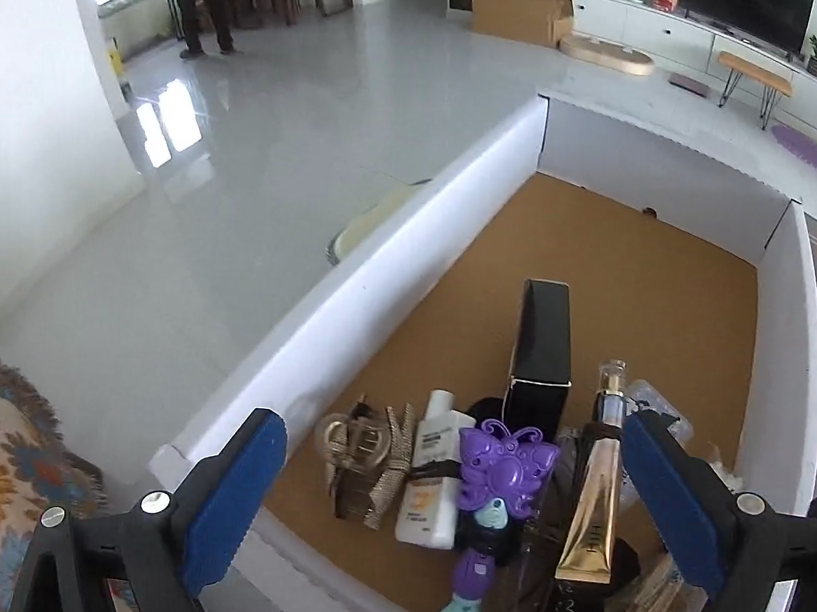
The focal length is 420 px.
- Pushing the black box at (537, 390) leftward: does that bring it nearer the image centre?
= yes
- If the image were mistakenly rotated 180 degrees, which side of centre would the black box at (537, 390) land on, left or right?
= left
